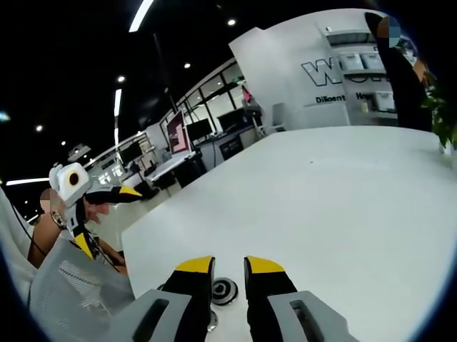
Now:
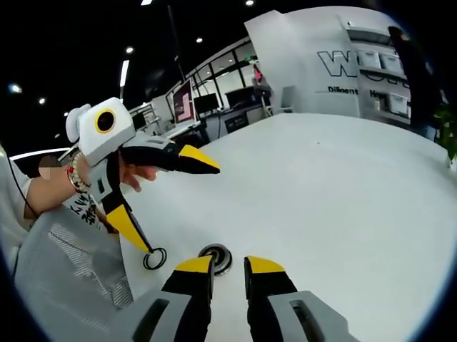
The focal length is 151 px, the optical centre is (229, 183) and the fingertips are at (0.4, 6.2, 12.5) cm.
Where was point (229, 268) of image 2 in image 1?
[236, 298]
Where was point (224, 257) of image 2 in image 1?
[230, 288]
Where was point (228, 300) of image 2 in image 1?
[234, 324]
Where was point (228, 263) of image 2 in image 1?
[234, 294]
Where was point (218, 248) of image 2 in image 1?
[224, 281]
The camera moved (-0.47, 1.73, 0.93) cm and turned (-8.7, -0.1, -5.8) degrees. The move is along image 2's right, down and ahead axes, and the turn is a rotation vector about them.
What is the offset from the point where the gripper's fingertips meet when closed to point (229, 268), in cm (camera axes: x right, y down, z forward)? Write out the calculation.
Same point in image 1: (236, 298)
Lens distortion: too large to triangulate
Estimated depth ≈ 16.8 cm
Right of the camera ≈ -0.1 cm
Down from the camera ≈ 10.6 cm
From the fingertips = (right, down, depth) - fingertips = (-0.1, 10.6, 16.8) - (0.4, 6.2, 12.5) = (-0.5, 4.4, 4.3) cm
Between the fingers? no
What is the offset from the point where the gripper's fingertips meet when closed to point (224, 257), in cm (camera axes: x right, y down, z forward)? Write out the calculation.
Same point in image 1: (230, 288)
Lens distortion: too large to triangulate
Estimated depth ≈ 16.6 cm
Right of the camera ≈ -0.6 cm
Down from the camera ≈ 8.9 cm
From the fingertips = (right, down, depth) - fingertips = (-0.6, 8.9, 16.6) - (0.4, 6.2, 12.5) = (-1.0, 2.7, 4.1) cm
Between the fingers? no
